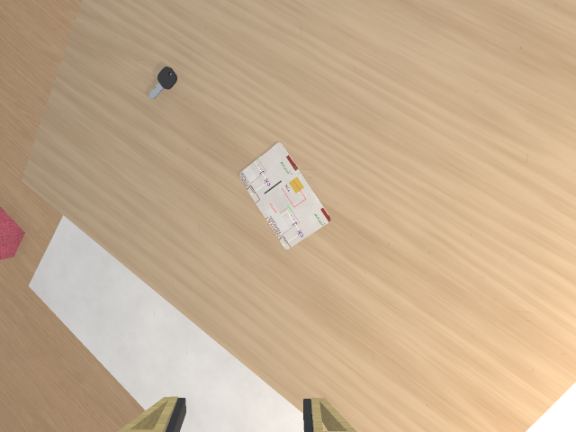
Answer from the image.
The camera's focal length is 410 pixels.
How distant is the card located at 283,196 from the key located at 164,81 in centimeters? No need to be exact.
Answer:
17
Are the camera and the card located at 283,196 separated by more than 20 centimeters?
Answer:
Yes.
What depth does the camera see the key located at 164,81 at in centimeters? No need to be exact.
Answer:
40
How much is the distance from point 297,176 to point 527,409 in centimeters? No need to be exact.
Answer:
27
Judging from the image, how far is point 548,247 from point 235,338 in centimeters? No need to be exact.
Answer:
29
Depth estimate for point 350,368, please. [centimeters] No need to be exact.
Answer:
38
